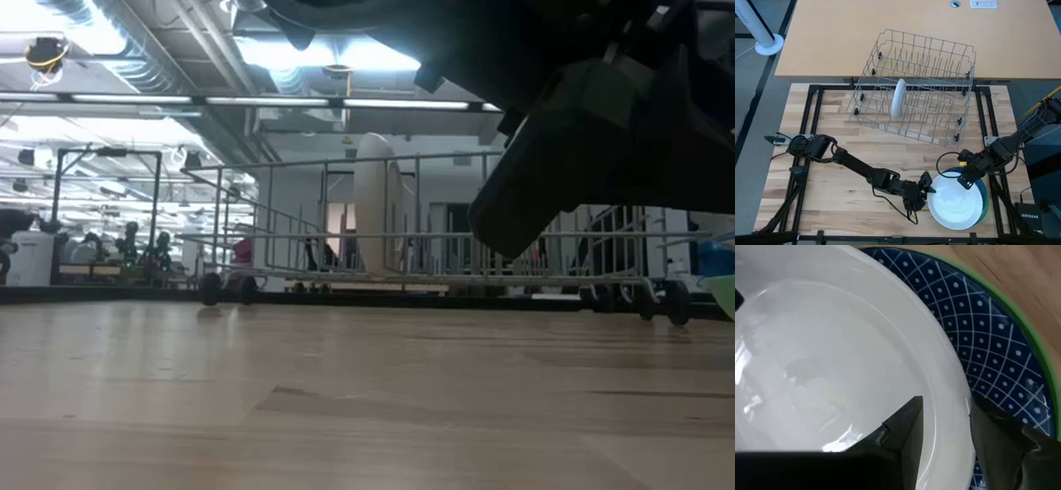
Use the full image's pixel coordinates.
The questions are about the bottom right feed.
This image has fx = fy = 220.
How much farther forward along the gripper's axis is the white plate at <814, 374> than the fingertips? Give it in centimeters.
6.0 cm
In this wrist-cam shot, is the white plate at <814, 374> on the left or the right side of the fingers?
left
